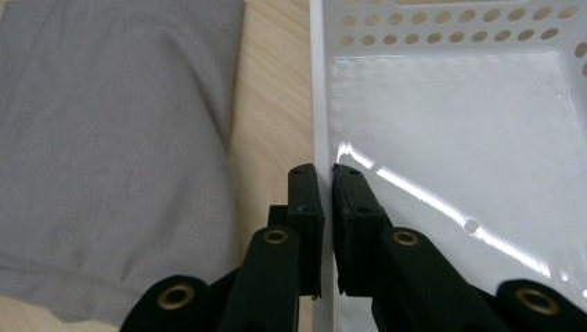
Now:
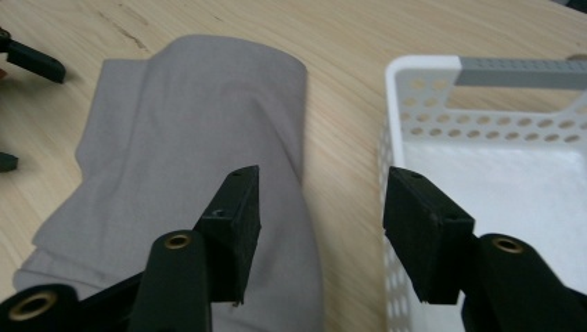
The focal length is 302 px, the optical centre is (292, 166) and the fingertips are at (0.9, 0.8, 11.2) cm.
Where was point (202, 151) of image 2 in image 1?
[97, 98]
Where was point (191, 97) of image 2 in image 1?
[90, 36]
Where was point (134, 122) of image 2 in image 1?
[23, 69]
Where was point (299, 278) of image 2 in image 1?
[206, 239]
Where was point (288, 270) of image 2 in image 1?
[195, 232]
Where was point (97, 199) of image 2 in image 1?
out of view
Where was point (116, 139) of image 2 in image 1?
[4, 88]
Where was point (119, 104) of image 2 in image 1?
[13, 48]
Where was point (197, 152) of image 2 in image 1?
[90, 100]
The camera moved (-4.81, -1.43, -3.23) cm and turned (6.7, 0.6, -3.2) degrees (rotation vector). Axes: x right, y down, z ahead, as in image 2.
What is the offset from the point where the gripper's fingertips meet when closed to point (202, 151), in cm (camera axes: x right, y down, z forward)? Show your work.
Match in image 1: (97, 98)
Lens distortion: small
With the camera's turn undone = (97, 98) rotated by (-6.7, -0.6, 3.2) degrees = (100, 123)
Shift in x = 100 - 202 = -102 px
Pixels from centre = 100 - 292 = -192 px
Depth = (focal length * move right - pixels from centre * move ahead) / shift = (302 * (-4.81) - (-192) * (-3.23)) / (-102) = (-1452.62 - 620.16) / (-102) = -2072.78 / (-102) = 20.3 cm
Right of the camera = (x - centre x) * depth / focal length = (202 - 292) * 20.3 / 302 = -6.0 cm
Down from the camera = (y - centre y) * depth / focal length = (151 - 166) * 20.3 / 302 = -1.0 cm
From the fingertips = (right, down, depth) - fingertips = (-6.0, -1.0, 20.3) - (0.9, 0.8, 11.2) = (-6.9, -1.8, 9.1) cm
Between the fingers? no
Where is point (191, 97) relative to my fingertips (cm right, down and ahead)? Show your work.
Match in image 1: (90, 36)
Lens distortion: small
With the camera's turn undone = (90, 36) rotated by (-6.7, -0.6, 3.2) degrees = (101, 65)
Shift in x = 101 - 191 = -90 px
Pixels from centre = 101 - 292 = -191 px
Depth = (focal length * move right - pixels from centre * move ahead) / shift = (302 * (-4.81) - (-191) * (-3.23)) / (-90) = (-1452.62 - 616.93) / (-90) = -2069.55 / (-90) = 23.0 cm
Right of the camera = (x - centre x) * depth / focal length = (191 - 292) * 23.0 / 302 = -7.7 cm
Down from the camera = (y - centre y) * depth / focal length = (97 - 166) * 23.0 / 302 = -5.3 cm
From the fingertips = (right, down, depth) - fingertips = (-7.7, -5.3, 23.0) - (0.9, 0.8, 11.2) = (-8.6, -6.1, 11.8) cm
Between the fingers? no
